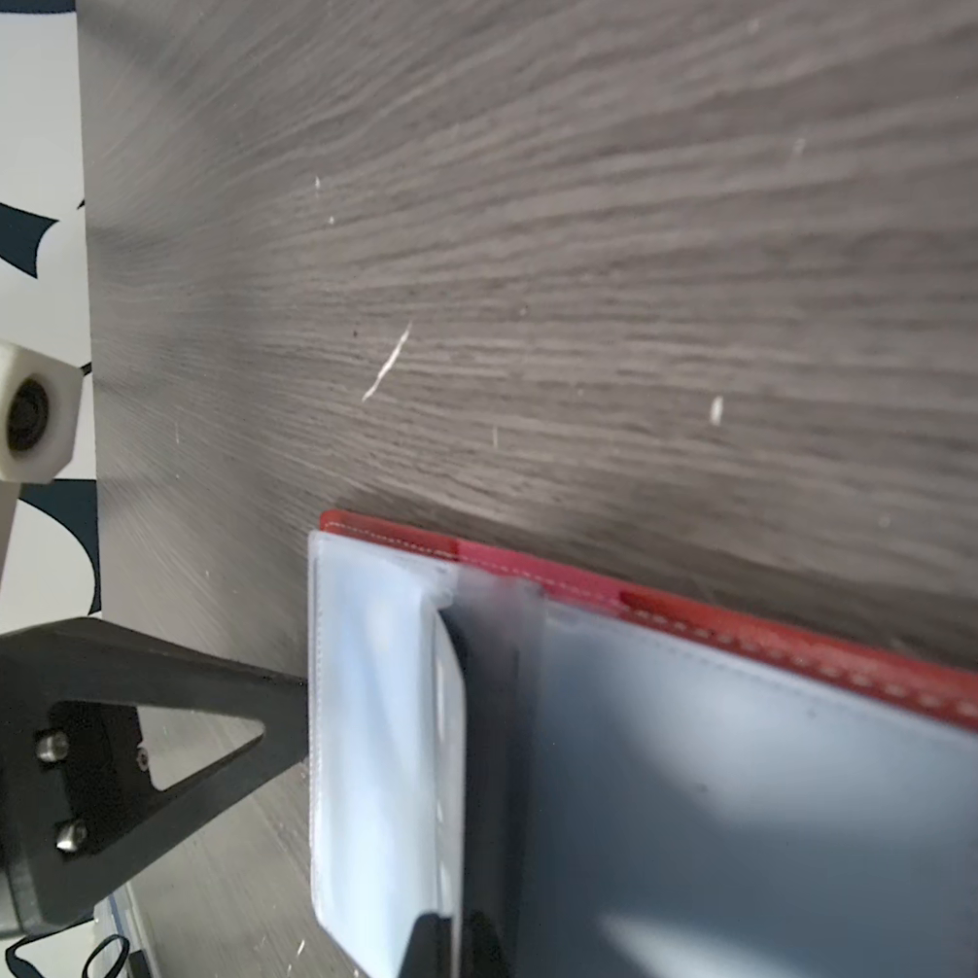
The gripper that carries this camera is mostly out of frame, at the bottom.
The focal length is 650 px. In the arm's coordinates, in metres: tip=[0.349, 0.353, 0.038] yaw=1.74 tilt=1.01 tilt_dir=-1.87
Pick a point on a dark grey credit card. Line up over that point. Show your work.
Dark grey credit card: at (482, 771)
Where the gripper would land: (554, 911)
Error right in the picture ~ -0.015 m
Error up in the picture ~ 0.017 m
Picture right, in the arm's axes = (cos(yaw), sin(yaw)) = (cos(1.74), sin(1.74)) = (-0.168, 0.986)
Picture up, in the arm's axes = (-sin(yaw), cos(yaw)) = (-0.986, -0.168)
Move = error right * picture right + error up * picture up = -0.015 * (-0.168, 0.986) + 0.017 * (-0.986, -0.168) = (-0.014, -0.018) m
Goal = tip + move = (0.349, 0.353) + (-0.014, -0.018) = (0.335, 0.335) m
Distance to move = sqrt((-0.014)**2 + (-0.018)**2) = 0.023 m
Already lined up (within 0.02 m)? 0.023 >= 0.02, so no
